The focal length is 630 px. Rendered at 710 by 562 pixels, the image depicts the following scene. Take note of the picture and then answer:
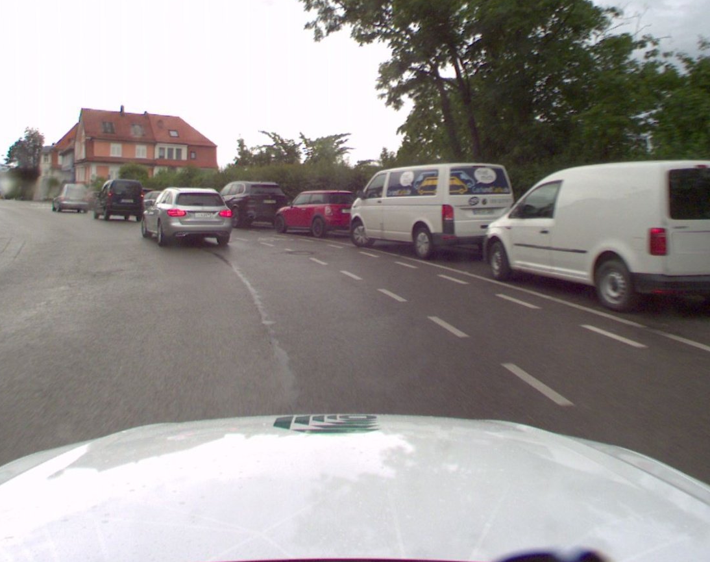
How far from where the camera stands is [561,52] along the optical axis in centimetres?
1527

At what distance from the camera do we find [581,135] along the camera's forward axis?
1674cm

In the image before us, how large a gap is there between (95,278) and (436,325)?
21.8 ft

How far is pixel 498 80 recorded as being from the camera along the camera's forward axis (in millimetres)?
18230

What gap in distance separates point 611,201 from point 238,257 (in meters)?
8.22

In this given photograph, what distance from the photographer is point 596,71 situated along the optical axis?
16474mm

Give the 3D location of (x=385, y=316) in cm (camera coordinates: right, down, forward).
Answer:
(34, 38, 771)

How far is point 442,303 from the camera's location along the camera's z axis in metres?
8.55

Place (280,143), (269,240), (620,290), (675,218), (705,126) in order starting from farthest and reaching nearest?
(280,143)
(269,240)
(705,126)
(620,290)
(675,218)

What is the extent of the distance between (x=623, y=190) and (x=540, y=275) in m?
2.01

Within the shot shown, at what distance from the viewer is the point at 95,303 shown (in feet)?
28.1

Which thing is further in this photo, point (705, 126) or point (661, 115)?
point (661, 115)

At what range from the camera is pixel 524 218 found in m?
9.58

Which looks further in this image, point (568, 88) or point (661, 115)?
point (568, 88)

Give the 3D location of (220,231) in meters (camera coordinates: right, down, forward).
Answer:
(-3.24, -1.19, 14.96)

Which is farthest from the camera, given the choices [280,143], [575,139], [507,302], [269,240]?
[280,143]

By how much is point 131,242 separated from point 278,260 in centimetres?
608

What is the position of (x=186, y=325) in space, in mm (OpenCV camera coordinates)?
(-1941, 481, 7263)

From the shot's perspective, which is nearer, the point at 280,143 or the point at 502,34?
the point at 502,34

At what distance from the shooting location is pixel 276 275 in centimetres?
1096

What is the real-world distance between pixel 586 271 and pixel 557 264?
0.58 m

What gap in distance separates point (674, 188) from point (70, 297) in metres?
8.07

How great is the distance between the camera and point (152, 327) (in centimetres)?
717
